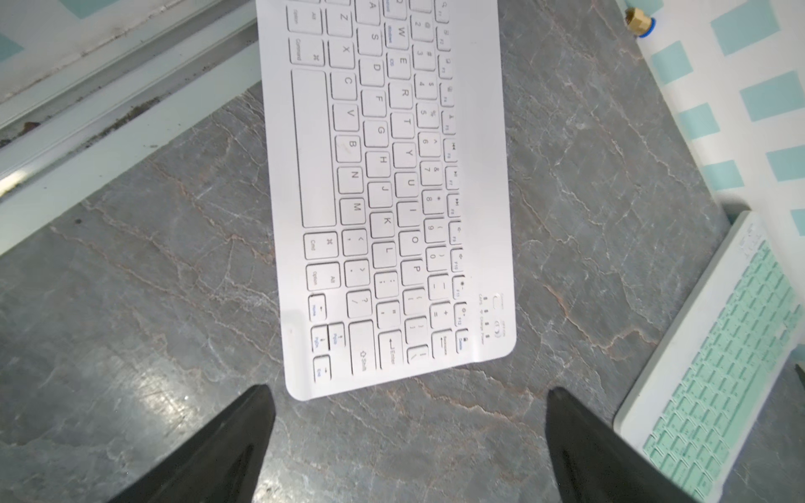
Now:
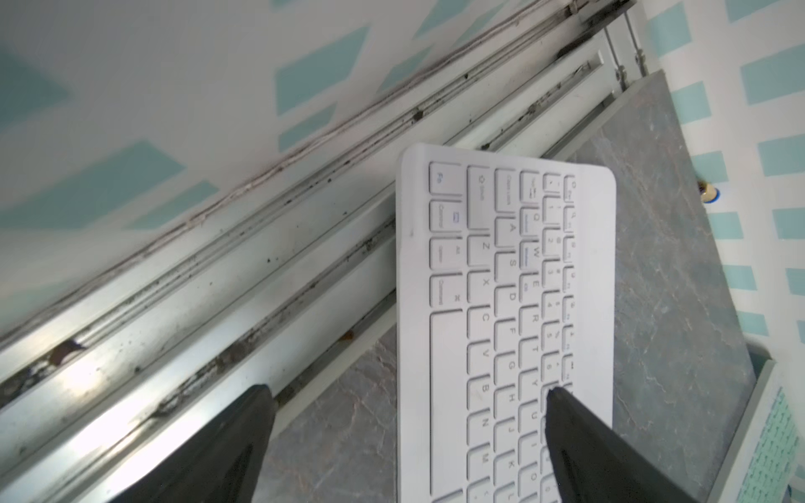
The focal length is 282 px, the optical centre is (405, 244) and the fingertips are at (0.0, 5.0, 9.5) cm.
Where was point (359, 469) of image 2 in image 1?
[236, 194]
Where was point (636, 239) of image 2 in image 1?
[535, 48]
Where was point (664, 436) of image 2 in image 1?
[591, 257]
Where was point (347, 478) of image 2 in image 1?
[224, 199]
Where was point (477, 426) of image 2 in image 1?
[347, 176]
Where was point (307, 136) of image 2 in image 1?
out of view
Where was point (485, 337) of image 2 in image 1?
[349, 98]
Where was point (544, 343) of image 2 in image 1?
[418, 119]
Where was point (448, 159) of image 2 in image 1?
out of view
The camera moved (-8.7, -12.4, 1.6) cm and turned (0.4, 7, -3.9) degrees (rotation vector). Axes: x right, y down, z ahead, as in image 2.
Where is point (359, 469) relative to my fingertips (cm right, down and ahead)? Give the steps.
Match in image 1: (236, 194)
Lens distortion: small
Without the rotation = (236, 194) rotated by (-0.4, -7, 3.9) degrees = (190, 178)
Shift in y = 178 − 469 = -291 px
Pixels from centre = 178 − 244 = -66 px
Depth = (focal length × move down − pixels from centre × move ahead) / shift = (282 × (-12.4) − (-66) × 1.6) / (-291) = (-3496.8 − (-105.6)) / (-291) = -3391.2 / (-291) = 11.7 cm
Right of the camera ≈ -1.9 cm
Down from the camera ≈ 8.8 cm
From the fingertips = (right, down, depth) − fingertips = (-1.9, 8.8, 11.7) − (0.0, 5.0, 9.5) = (-1.9, 3.8, 2.2) cm
Between the fingers? no
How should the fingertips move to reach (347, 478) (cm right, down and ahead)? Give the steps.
Match in image 1: (224, 199)
Lens distortion: small
Without the rotation = (224, 199) rotated by (-0.4, -7, 3.9) degrees = (175, 182)
Shift in y = 182 − 478 = -296 px
Pixels from centre = 182 − 244 = -62 px
Depth = (focal length × move down − pixels from centre × move ahead) / shift = (282 × (-12.4) − (-62) × 1.6) / (-296) = (-3496.8 − (-99.2)) / (-296) = -3397.6 / (-296) = 11.5 cm
Right of the camera ≈ -2.4 cm
Down from the camera ≈ 9.0 cm
From the fingertips = (right, down, depth) − fingertips = (-2.4, 9.0, 11.5) − (0.0, 5.0, 9.5) = (-2.4, 4.0, 2.0) cm
Between the fingers? no
